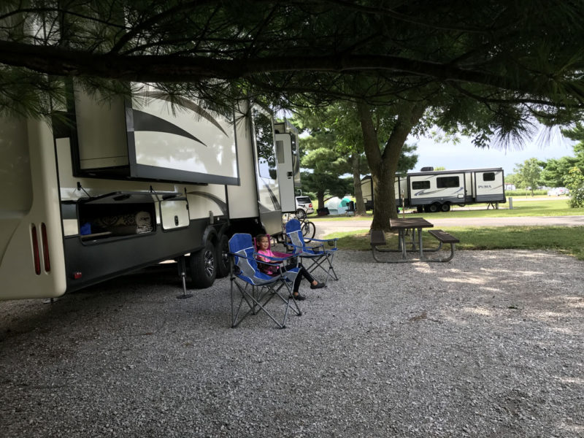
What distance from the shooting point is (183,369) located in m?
3.04

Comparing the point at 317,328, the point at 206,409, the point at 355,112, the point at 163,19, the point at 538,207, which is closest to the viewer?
the point at 163,19

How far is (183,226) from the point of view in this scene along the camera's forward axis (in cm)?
501

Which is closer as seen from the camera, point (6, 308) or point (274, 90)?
point (274, 90)

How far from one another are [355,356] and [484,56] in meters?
2.24

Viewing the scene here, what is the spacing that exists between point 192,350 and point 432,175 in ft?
74.5

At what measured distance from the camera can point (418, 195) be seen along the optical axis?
24359mm

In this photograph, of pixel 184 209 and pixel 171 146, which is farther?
pixel 184 209

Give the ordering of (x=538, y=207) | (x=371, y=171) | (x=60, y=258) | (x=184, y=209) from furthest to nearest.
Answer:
(x=538, y=207), (x=371, y=171), (x=184, y=209), (x=60, y=258)

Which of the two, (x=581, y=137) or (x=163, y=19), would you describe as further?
(x=581, y=137)

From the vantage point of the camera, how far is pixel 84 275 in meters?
3.20

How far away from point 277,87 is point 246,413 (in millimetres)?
2019

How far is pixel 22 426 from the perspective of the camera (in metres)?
2.33

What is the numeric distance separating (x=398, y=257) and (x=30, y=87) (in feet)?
22.2

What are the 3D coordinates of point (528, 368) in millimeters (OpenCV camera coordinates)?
(1626, 1025, 2816)

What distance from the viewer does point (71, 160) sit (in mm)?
3156

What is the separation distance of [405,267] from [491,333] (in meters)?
3.38

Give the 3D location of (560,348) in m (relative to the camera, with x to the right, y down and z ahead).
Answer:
(2.05, 0.99, 3.14)

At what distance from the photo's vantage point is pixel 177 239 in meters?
4.85

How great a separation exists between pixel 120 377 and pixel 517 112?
319 centimetres

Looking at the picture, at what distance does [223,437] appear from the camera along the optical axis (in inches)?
85.3

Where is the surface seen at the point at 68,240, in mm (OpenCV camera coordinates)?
(-1663, 160, 3049)

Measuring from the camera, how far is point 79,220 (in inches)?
126
